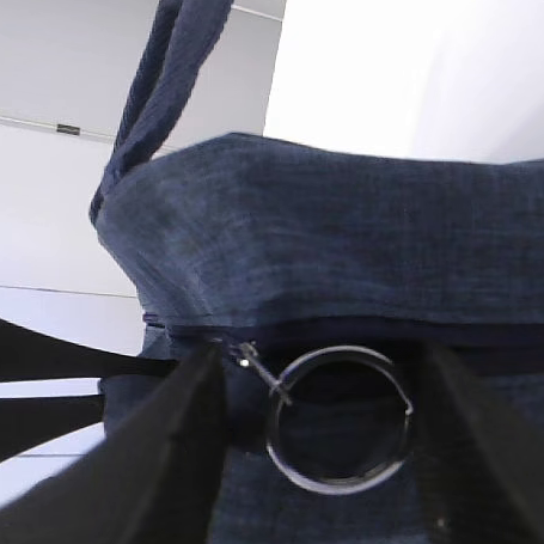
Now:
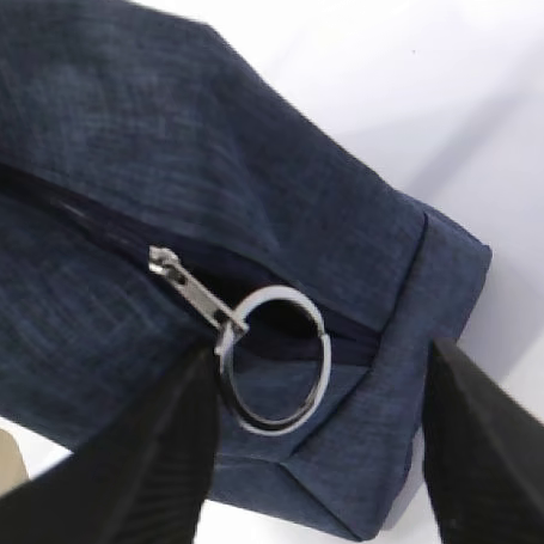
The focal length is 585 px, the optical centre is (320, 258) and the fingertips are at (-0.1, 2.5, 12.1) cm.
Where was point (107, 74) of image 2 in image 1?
[181, 220]
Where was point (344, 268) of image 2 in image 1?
[487, 275]
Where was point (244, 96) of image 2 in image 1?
[283, 171]
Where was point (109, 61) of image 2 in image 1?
[175, 209]
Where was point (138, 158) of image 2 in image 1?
[229, 274]
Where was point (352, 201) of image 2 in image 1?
[452, 205]
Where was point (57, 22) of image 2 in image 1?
[138, 200]
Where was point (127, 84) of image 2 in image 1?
[193, 219]
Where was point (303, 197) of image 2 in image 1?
[391, 230]
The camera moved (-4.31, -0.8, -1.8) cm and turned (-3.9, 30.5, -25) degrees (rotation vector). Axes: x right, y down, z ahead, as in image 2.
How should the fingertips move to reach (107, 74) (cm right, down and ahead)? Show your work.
Same point in image 1: (181, 220)
Lens distortion: small
With the camera's turn undone = (181, 220) rotated by (3.9, -30.5, 25) degrees = (-177, 3)
Disparity in x = -177 - 107 = -284 px
Pixels from centre = -177 - 320 = -497 px
Depth = (focal length * move right - pixels from centre * move ahead) / disparity = (585 * (-4.31) - (-497) * (-1.8)) / (-284) = (-2521.35 - 894.6) / (-284) = -3415.95 / (-284) = 12.0 cm
Right of the camera = (x - centre x) * depth / focal length = (107 - 320) * 12.0 / 585 = -4.4 cm
Down from the camera = (y - centre y) * depth / focal length = (74 - 258) * 12.0 / 585 = -3.8 cm
From the fingertips = (right, down, depth) - fingertips = (-4.4, -3.8, 12.0) - (-0.1, 2.5, 12.1) = (-4.3, -6.3, -0.1) cm
Between the fingers? no
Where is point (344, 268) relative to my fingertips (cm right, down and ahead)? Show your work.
Same point in image 1: (487, 275)
Lens distortion: small
With the camera's turn undone = (487, 275) rotated by (3.9, -30.5, 25) degrees = (164, 236)
Disparity in x = 164 - 344 = -180 px
Pixels from centre = 164 - 320 = -156 px
Depth = (focal length * move right - pixels from centre * move ahead) / disparity = (585 * (-4.31) - (-156) * (-1.8)) / (-180) = (-2521.35 - 280.8) / (-180) = -2802.15 / (-180) = 15.6 cm
Right of the camera = (x - centre x) * depth / focal length = (344 - 320) * 15.6 / 585 = 0.6 cm
Down from the camera = (y - centre y) * depth / focal length = (268 - 258) * 15.6 / 585 = 0.3 cm
From the fingertips = (right, down, depth) - fingertips = (0.6, 0.3, 15.6) - (-0.1, 2.5, 12.1) = (0.7, -2.2, 3.5) cm
Between the fingers? no
